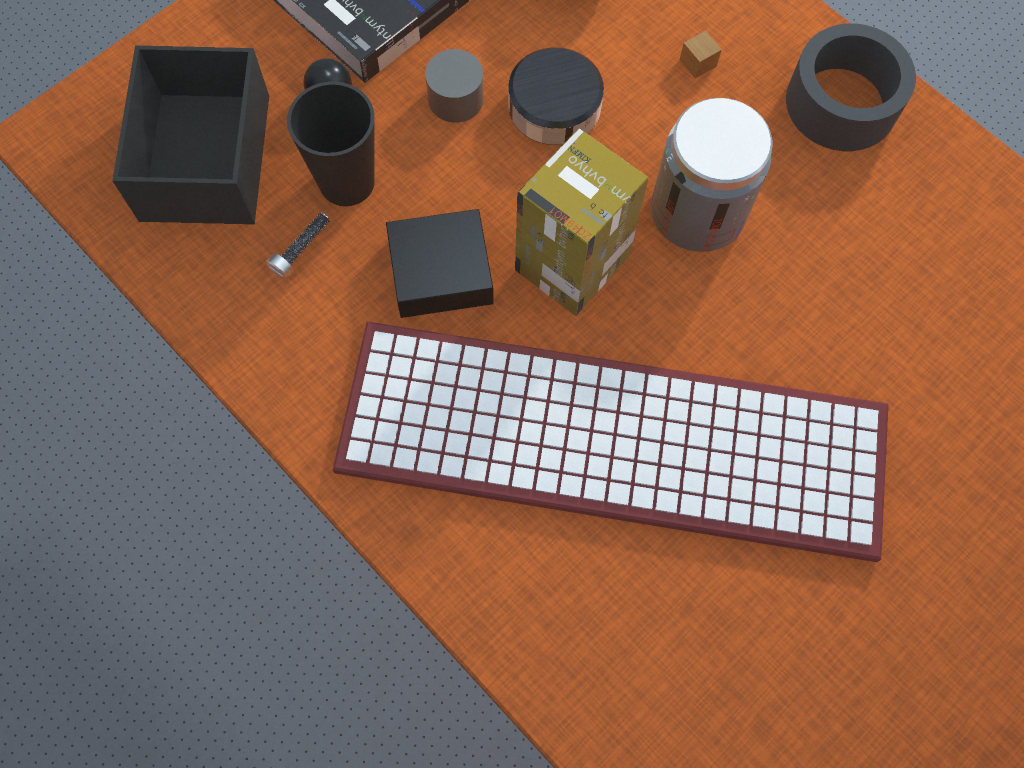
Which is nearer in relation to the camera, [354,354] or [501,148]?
[354,354]

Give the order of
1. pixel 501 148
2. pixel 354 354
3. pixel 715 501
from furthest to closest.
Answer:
pixel 501 148 → pixel 354 354 → pixel 715 501

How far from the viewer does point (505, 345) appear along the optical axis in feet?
2.928

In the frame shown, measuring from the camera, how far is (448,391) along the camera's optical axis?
0.875 m

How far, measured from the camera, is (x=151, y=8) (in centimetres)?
199.0

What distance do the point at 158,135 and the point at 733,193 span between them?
512 millimetres

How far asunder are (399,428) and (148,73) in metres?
0.393

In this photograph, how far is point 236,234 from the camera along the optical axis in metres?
0.941

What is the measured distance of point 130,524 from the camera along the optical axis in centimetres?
165.8

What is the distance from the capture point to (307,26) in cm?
101.2

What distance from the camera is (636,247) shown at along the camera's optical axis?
3.086 feet

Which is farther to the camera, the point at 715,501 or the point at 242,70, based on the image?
the point at 242,70

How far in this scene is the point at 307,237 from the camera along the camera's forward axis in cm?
92.3

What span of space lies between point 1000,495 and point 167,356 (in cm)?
130.7

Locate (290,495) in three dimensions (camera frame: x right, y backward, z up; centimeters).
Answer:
(-34.4, -167.7, -17.3)

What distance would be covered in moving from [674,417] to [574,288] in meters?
0.131

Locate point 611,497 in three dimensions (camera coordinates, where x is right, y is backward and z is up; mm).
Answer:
(78, -846, -89)
